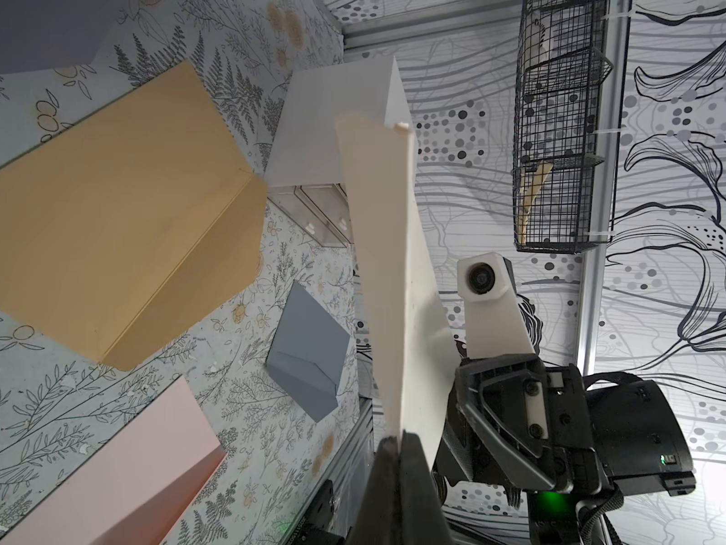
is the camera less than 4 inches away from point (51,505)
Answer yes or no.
no
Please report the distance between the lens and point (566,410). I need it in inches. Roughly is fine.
7 inches
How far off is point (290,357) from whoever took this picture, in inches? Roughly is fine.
18 inches
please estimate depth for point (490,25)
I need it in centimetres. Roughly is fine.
52 centimetres
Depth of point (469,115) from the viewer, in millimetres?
559 millimetres
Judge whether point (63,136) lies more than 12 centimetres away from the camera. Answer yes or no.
yes
